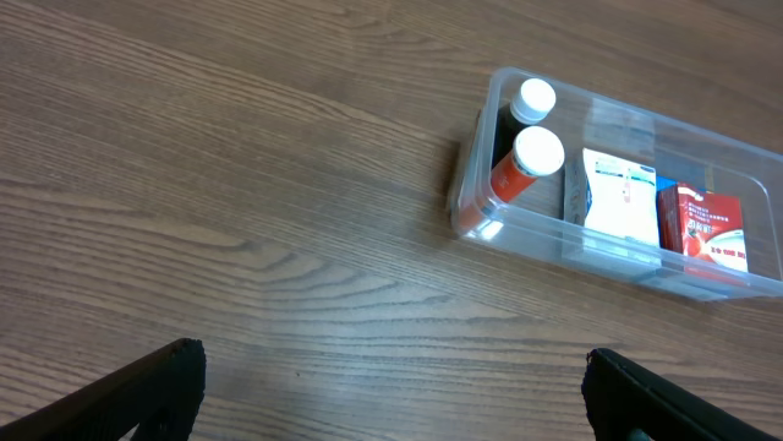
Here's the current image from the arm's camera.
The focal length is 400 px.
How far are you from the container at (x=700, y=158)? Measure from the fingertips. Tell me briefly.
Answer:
My estimate: 42.1 cm.
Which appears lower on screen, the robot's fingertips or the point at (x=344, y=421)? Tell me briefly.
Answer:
In the photo, the point at (x=344, y=421) appears lower than the robot's fingertips.
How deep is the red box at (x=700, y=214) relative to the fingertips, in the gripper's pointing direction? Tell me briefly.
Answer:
Approx. 26.1 cm.
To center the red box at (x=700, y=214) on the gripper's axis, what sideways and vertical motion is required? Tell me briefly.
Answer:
You'd move 28.6 cm right and 8.3 cm down.
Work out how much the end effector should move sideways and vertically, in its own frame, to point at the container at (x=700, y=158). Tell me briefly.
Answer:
It's 29.6 cm right and 4.0 cm down.
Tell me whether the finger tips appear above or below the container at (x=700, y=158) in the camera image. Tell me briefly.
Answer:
The finger tips appear below the container at (x=700, y=158) in the camera image.
